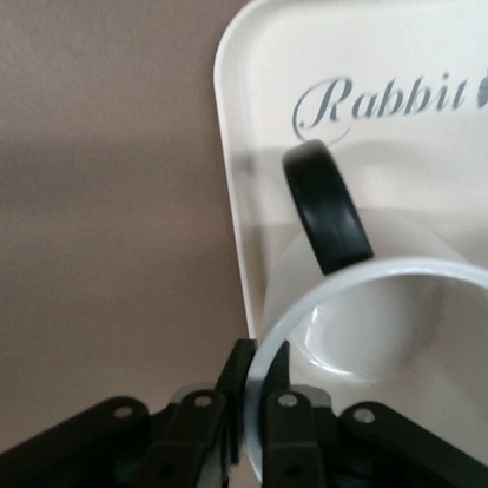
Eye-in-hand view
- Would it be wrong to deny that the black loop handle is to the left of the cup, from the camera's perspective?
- Yes
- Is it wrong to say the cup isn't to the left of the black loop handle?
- No
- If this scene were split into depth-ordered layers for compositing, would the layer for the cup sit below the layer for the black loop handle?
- Yes
